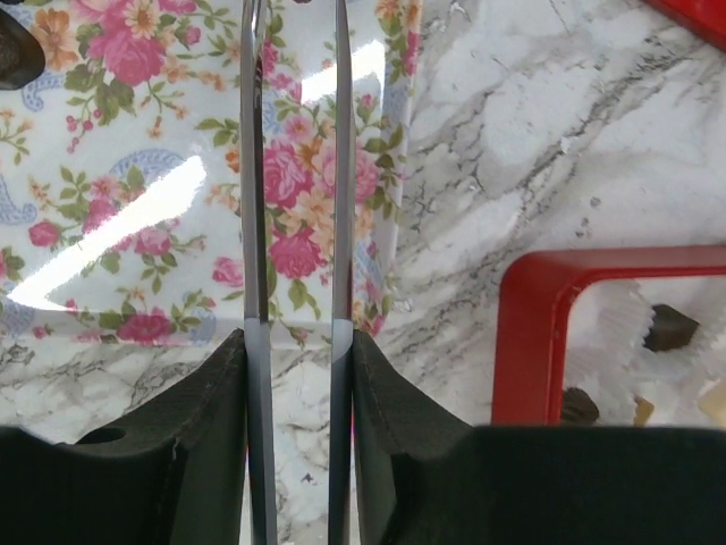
Operator: Point to any tray.
Robot: column 124, row 227
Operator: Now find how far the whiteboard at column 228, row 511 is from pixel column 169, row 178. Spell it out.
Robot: not found
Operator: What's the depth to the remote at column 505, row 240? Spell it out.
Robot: can't see any remote
